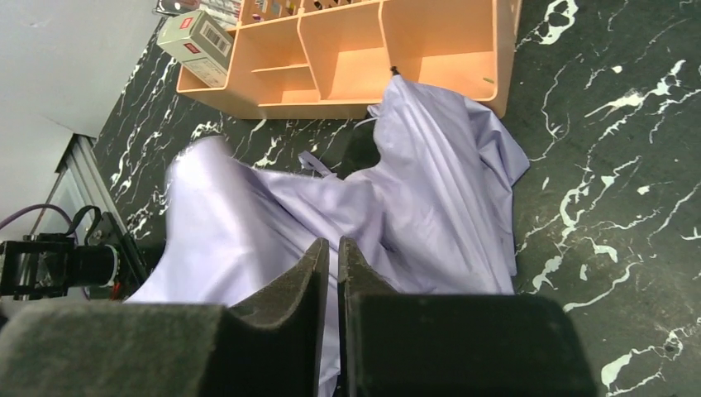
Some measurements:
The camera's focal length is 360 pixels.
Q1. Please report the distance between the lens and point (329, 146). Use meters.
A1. approximately 0.383m

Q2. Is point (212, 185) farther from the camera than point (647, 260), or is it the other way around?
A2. point (647, 260)

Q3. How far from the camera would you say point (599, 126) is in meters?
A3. approximately 0.259m

